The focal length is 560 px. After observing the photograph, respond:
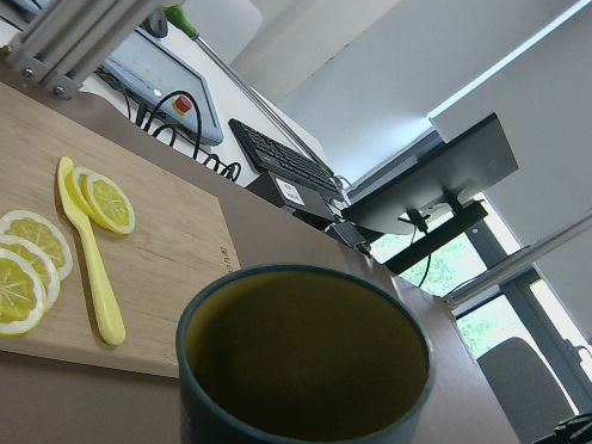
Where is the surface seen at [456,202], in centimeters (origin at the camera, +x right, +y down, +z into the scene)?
(34.7, -4.3, 121.5)

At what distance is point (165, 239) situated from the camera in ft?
1.690

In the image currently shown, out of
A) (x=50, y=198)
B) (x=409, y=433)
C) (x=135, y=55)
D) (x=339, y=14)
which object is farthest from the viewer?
(x=339, y=14)

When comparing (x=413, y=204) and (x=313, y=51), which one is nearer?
(x=413, y=204)

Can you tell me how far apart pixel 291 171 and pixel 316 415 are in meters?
1.105

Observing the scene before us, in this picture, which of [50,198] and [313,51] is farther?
[313,51]

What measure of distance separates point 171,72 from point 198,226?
560 millimetres

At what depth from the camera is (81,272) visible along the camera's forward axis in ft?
1.304

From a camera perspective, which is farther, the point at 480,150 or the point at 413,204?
the point at 413,204

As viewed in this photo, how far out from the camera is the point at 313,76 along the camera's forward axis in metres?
2.453

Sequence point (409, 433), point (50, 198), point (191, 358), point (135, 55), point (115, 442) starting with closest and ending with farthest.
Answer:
point (409, 433), point (191, 358), point (115, 442), point (50, 198), point (135, 55)

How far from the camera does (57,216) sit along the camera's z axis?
411 millimetres

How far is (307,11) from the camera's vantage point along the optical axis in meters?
2.508

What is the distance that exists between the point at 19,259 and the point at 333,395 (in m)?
0.234

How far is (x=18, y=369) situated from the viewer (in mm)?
330

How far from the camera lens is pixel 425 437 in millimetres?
812

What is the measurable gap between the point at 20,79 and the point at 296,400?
42.2 centimetres

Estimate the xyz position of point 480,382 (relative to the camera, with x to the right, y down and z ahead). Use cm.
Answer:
(42.2, 36.8, 129.1)

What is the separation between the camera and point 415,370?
175mm

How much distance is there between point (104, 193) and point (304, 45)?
2163 millimetres

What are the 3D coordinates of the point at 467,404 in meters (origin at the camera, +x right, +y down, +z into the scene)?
(0.334, 0.355, 1.098)

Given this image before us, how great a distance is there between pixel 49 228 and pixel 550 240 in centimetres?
123.1

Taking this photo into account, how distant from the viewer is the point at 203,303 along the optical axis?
18.0cm
